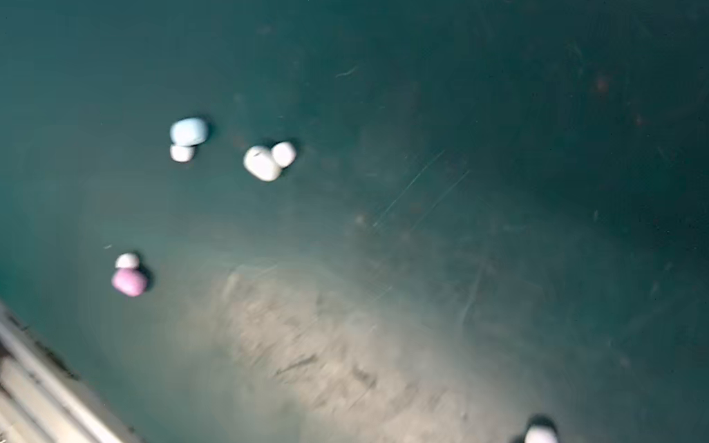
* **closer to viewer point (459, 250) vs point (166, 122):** point (459, 250)
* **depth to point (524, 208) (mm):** 231
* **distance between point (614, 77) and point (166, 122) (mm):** 233
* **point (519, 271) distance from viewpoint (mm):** 231
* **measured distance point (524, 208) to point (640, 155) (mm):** 45
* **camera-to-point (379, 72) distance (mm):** 249
